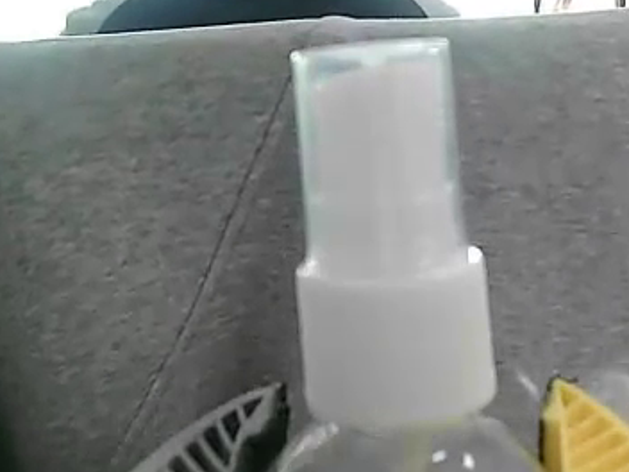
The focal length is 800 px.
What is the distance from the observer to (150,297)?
338mm

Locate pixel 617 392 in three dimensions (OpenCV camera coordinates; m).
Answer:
(0.131, 0.067, 0.339)

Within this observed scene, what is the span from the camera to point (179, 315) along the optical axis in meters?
0.34

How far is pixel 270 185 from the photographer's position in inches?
13.04

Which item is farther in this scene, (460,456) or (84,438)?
(84,438)

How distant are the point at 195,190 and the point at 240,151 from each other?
2.4cm

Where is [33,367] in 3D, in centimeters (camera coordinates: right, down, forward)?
(-11.6, 5.4, 34.6)

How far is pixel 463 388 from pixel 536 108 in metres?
0.23

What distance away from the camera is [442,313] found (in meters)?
0.12

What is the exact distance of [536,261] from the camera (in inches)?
13.28

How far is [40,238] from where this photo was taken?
0.34 m

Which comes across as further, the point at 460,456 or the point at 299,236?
the point at 299,236

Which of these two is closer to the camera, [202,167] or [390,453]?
[390,453]

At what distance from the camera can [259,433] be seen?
0.14 m

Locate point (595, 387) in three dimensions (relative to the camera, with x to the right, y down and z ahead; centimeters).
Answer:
(12.1, 6.5, 33.9)

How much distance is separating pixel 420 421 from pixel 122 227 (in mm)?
232

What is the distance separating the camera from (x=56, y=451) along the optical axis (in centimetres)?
35.0

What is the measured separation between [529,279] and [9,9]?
262.7 cm

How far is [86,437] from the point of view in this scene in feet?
1.14

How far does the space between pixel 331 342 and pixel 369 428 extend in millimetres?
15
